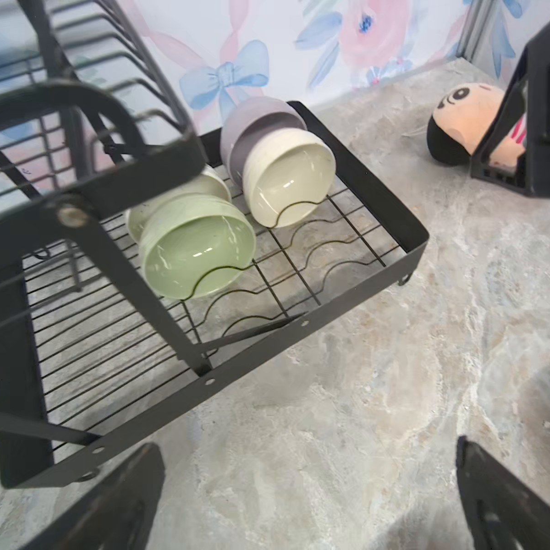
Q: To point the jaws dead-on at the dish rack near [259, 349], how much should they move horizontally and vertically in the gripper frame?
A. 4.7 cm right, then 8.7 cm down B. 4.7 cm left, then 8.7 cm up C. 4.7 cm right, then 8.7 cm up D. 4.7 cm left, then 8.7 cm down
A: D. 4.7 cm left, then 8.7 cm down
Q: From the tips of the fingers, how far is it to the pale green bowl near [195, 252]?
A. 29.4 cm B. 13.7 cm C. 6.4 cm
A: A. 29.4 cm
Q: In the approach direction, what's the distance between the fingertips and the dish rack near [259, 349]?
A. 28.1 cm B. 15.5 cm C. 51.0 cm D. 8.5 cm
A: B. 15.5 cm
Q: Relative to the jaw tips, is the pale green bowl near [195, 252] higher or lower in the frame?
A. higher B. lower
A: A. higher
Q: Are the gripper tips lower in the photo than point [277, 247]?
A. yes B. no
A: A. yes
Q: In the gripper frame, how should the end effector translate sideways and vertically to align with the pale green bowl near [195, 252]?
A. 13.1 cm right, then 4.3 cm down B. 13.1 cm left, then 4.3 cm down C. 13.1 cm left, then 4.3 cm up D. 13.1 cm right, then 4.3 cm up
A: B. 13.1 cm left, then 4.3 cm down
